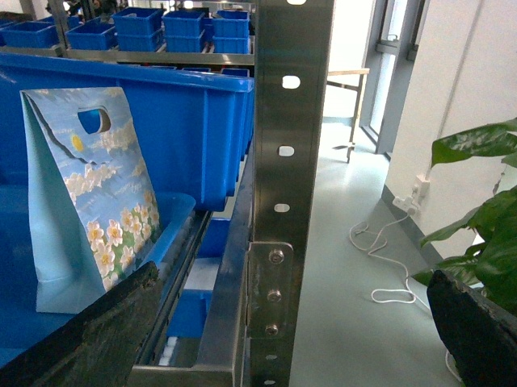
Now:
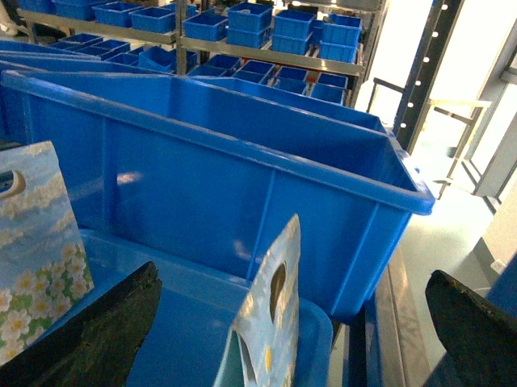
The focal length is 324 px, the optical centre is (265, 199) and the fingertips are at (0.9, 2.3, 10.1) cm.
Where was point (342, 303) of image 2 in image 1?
[209, 190]
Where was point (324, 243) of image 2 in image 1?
[178, 138]
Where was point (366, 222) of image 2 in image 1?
[203, 109]
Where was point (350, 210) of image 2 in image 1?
[189, 105]
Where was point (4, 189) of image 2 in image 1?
out of view
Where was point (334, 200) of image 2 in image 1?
[175, 98]
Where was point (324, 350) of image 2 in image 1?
[185, 212]
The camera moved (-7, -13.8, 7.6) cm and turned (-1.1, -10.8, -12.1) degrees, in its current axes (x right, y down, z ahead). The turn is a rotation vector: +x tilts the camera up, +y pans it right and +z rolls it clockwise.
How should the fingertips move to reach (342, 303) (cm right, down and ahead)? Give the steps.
Match in image 1: (209, 190)
Lens distortion: small
With the camera's turn undone = (209, 190) rotated by (1.1, 10.8, 12.1) degrees = (274, 179)
Disparity in y = 179 - 303 = -124 px
Pixels from centre = 179 - 199 = -20 px
Depth = (focal length * move down - pixels from centre * move ahead) / disparity = (324 * (-13.8) - (-20) * 7.6) / (-124) = (-4471.2 - (-152)) / (-124) = -4319.2 / (-124) = 34.8 cm
Right of the camera = (x - centre x) * depth / focal length = (342 - 265) * 34.8 / 324 = 8.3 cm
Down from the camera = (y - centre y) * depth / focal length = (303 - 199) * 34.8 / 324 = 11.2 cm
From the fingertips = (right, down, depth) - fingertips = (8.3, 11.2, 34.8) - (0.9, 2.3, 10.1) = (7.4, 8.9, 24.7) cm
Is that point where the fingertips would close? no
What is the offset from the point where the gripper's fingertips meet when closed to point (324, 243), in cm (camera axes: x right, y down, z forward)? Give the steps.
Match in image 1: (178, 138)
Lens distortion: small
With the camera's turn undone = (178, 138) rotated by (1.1, 10.8, 12.1) degrees = (255, 123)
Disparity in y = 123 - 243 = -120 px
Pixels from centre = 123 - 199 = -76 px
Depth = (focal length * move down - pixels from centre * move ahead) / disparity = (324 * (-13.8) - (-76) * 7.6) / (-120) = (-4471.2 - (-577.6)) / (-120) = -3893.6 / (-120) = 32.4 cm
Right of the camera = (x - centre x) * depth / focal length = (324 - 265) * 32.4 / 324 = 5.9 cm
Down from the camera = (y - centre y) * depth / focal length = (243 - 199) * 32.4 / 324 = 4.4 cm
From the fingertips = (right, down, depth) - fingertips = (5.9, 4.4, 32.4) - (0.9, 2.3, 10.1) = (5.0, 2.1, 22.3) cm
Is that point where the fingertips would close? no
